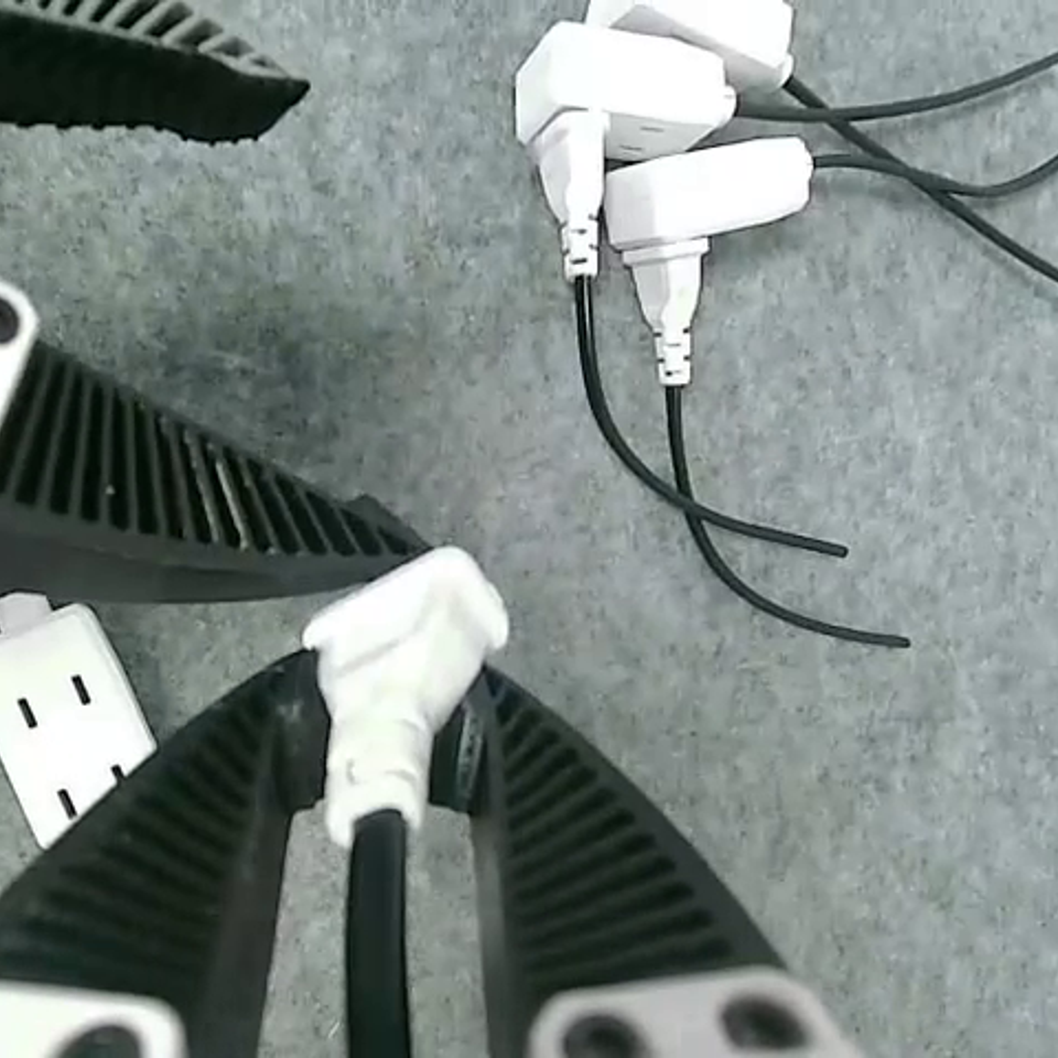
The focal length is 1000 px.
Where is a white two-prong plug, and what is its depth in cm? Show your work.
Position in the image: (395, 649)
Edges: (398, 570), (426, 802)
Apparent span = √((426 − 398)² + (802 − 570)²) = 234 px
True span ≈ 2.8 cm
Distance = focal length × true span / apparent span = 1000 × 2.8 / 234 = 12.0 cm
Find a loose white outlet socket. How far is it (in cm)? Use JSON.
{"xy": [58, 719], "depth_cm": 22.9}
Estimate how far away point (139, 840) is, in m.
0.095
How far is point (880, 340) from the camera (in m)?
0.321
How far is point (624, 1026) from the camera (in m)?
0.072
